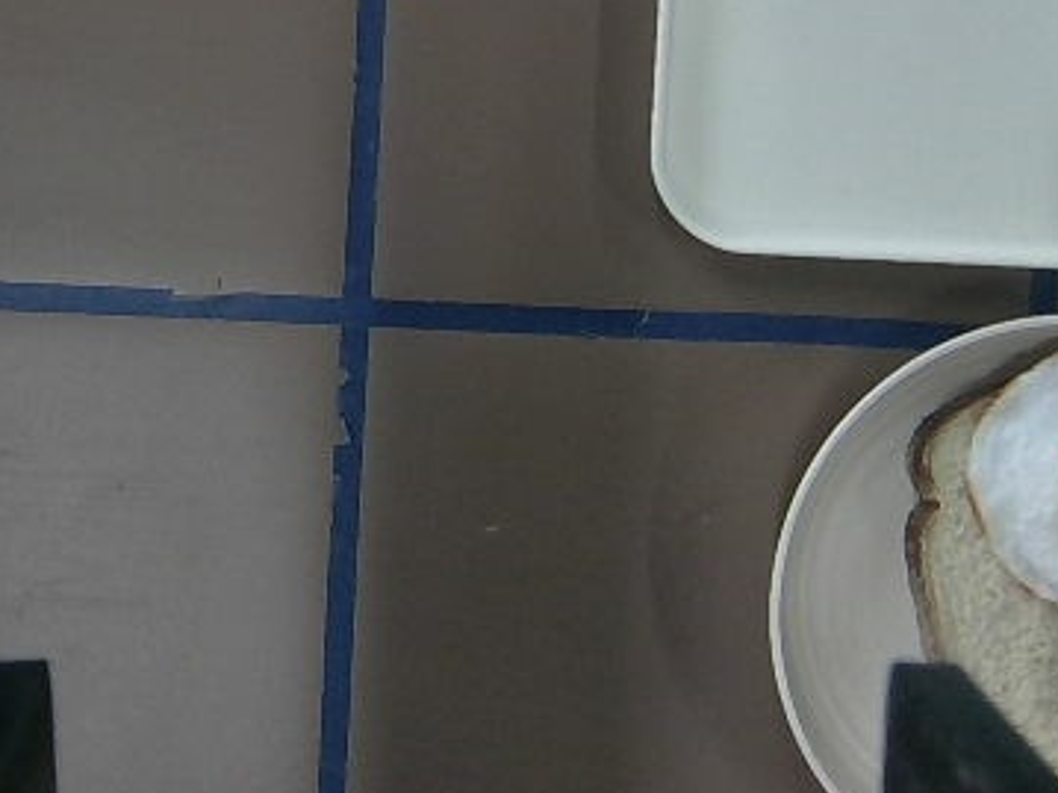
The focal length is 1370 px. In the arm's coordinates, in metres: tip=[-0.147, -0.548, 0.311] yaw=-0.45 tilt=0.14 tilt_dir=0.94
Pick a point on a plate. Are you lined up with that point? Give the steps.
Plate: pixel (847, 629)
Spot straight below the gripper: (375, 391)
Gap right in the image ≈ 0.162 m
Gap up in the image ≈ -0.085 m
Image right, in the arm's axes = (cos(yaw), sin(yaw)) = (cos(-0.45), sin(-0.45)) = (0.900, -0.435)
Image up, in the arm's axes = (-sin(yaw), cos(yaw)) = (0.435, 0.900)
Move = gap right × image right + gap up × image up = 0.162 × (0.900, -0.435) + (-0.085) × (0.435, 0.900) = (0.109, -0.147) m
Goal = tip + move = (-0.147, -0.548) + (0.109, -0.147) = (-0.038, -0.695) m
Distance to move = √(0.109² + (-0.147)²) = 0.183 m
Lined up (within 0.02 m)? 0.183 ≥ 0.02, so no
